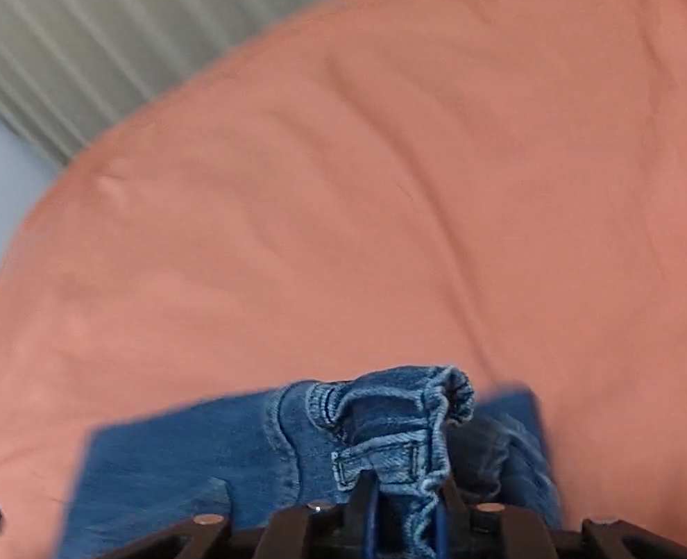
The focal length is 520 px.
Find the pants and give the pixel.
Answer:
(405,426)

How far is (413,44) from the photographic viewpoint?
0.537 m

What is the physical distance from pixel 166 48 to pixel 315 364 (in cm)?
126.1

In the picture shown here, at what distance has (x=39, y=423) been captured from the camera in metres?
0.466

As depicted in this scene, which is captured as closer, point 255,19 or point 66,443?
point 66,443

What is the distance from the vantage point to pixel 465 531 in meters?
0.088

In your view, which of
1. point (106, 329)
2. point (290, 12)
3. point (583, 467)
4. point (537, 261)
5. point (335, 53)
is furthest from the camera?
point (290, 12)

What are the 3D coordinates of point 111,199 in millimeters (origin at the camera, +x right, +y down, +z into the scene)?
(-350, -129, 720)

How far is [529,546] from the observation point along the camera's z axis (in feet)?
0.235

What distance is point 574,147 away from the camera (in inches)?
12.61

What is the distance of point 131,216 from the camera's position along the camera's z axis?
24.72 inches

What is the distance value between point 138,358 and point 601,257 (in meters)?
0.375

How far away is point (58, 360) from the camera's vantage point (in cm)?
51.6

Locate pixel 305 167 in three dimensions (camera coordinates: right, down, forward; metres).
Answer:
(-0.036, -0.104, 0.472)

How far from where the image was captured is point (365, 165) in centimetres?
42.1

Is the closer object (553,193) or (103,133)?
(553,193)

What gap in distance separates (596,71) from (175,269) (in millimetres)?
414

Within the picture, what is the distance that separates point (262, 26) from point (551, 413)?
1.295 metres
